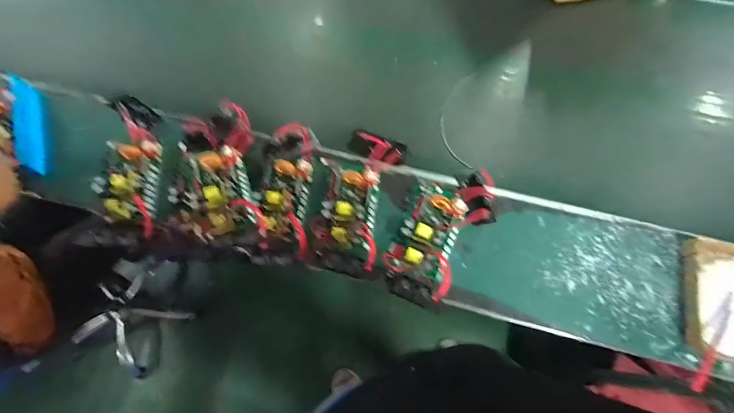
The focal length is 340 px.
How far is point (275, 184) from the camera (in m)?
0.726
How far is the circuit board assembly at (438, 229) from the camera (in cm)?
74.6
